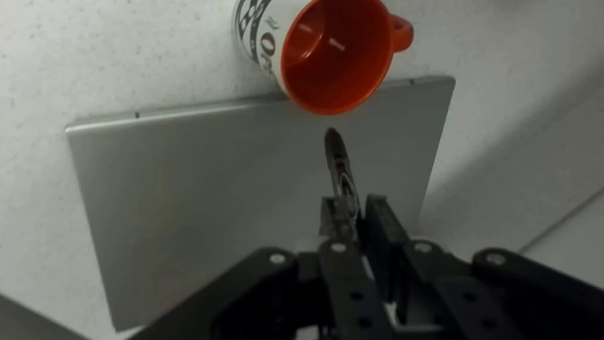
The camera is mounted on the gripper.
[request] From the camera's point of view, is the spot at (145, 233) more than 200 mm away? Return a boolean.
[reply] true
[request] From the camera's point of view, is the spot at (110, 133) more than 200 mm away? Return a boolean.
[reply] true
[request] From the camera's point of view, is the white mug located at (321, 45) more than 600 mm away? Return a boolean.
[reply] false
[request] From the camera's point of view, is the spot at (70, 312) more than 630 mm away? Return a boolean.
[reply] false
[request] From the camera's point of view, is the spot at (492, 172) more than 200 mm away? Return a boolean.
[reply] true
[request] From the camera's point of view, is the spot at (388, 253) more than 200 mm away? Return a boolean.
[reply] false
